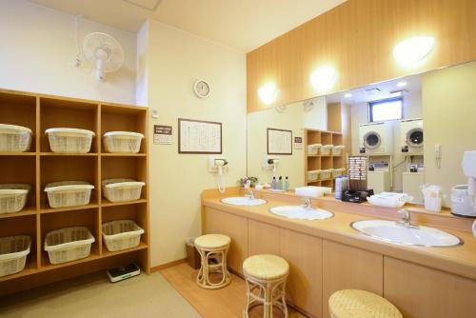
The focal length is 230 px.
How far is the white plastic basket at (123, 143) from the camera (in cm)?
222.5
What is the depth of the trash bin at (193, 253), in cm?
255.9
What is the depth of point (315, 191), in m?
2.33
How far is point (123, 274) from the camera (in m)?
2.36
